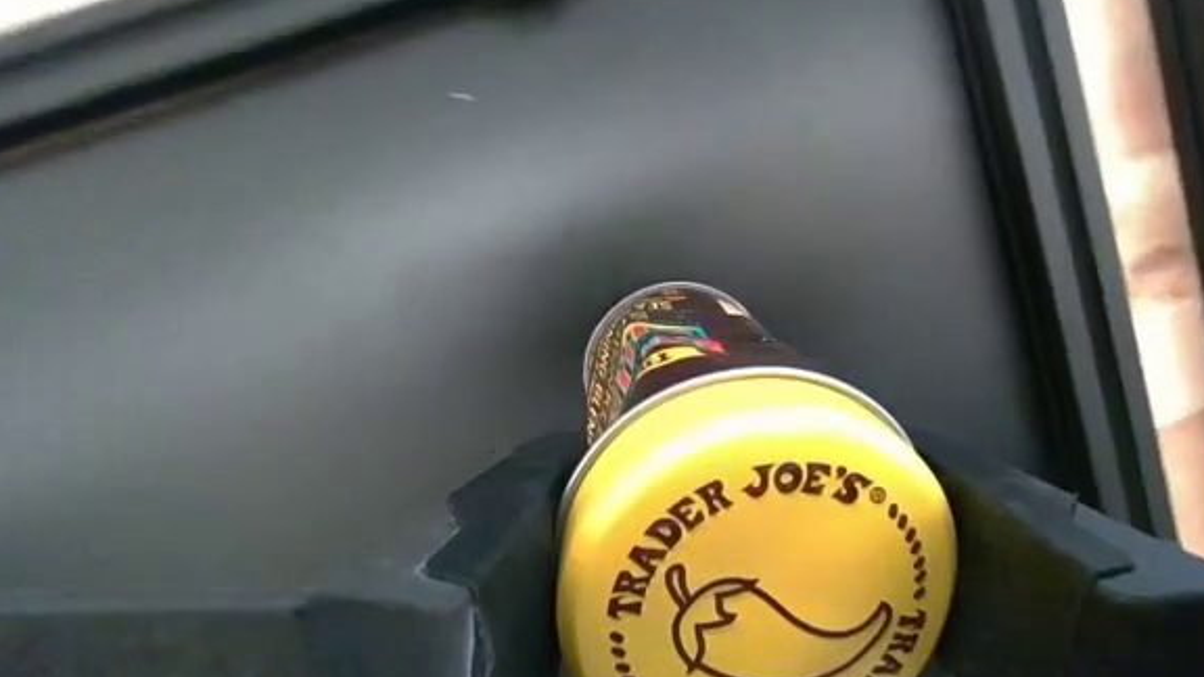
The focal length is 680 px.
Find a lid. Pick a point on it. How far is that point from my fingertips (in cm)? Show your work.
Where the fingertips would meet: pixel (737, 447), depth ≈ 10.9 cm
Lid: pixel (757, 550), depth ≈ 7.7 cm
Forward = object depth - fingertip depth = 7.7 - 10.9 = -3.2 cm
Right of the fingertips ≈ -0.1 cm
Down from the fingertips ≈ 0.6 cm
Straight-line distance = √(forward² + right² + down²) = √((-3.2)² + (-0.1)² + 0.6²) = 3.3 cm
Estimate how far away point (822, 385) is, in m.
0.083
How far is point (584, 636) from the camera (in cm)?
7.8
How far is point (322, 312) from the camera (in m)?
0.175
